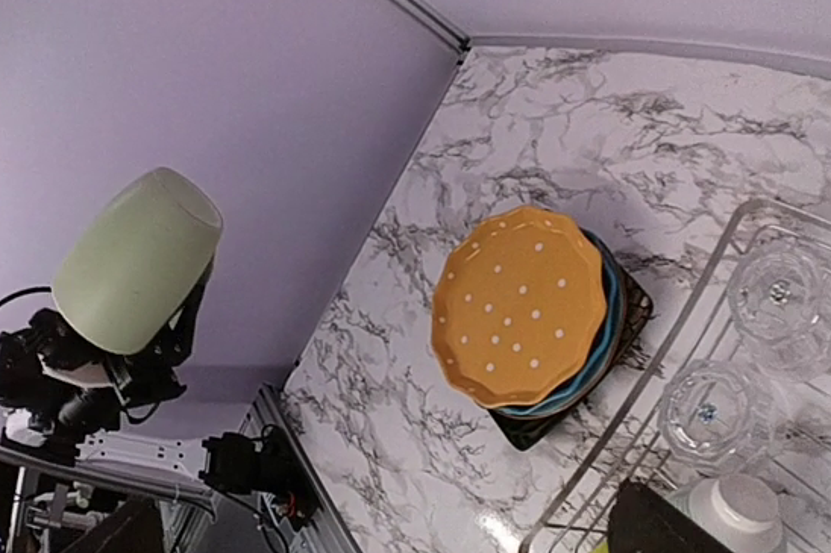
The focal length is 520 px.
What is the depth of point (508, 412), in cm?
46.5
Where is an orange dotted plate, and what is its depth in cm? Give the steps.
Position in the image: (519, 299)
Edges: (476, 401), (558, 214)
Apparent size = √((558 − 476)² + (401 − 214)²) = 204 px
Physical size ≈ 19.2 cm
Depth = focal length × physical size / apparent size = 520 × 19.2 / 204 = 48.9 cm
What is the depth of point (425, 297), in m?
0.687
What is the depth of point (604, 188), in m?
0.518
